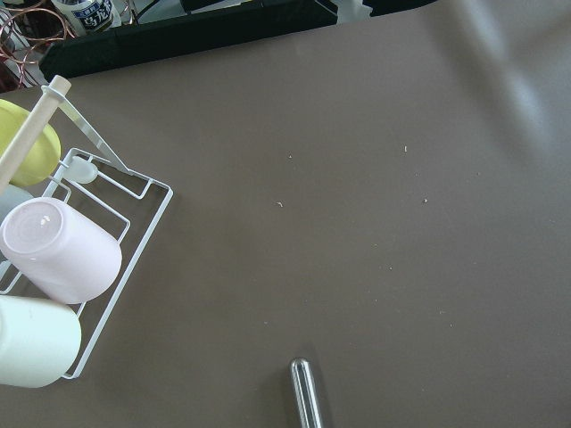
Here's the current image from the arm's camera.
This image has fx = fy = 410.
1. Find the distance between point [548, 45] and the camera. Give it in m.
0.583
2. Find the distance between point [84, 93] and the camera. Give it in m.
0.535
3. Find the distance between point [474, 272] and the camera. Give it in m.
0.487
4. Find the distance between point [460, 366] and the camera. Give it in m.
0.456
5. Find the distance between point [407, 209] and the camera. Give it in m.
0.506
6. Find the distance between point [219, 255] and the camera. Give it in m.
0.481
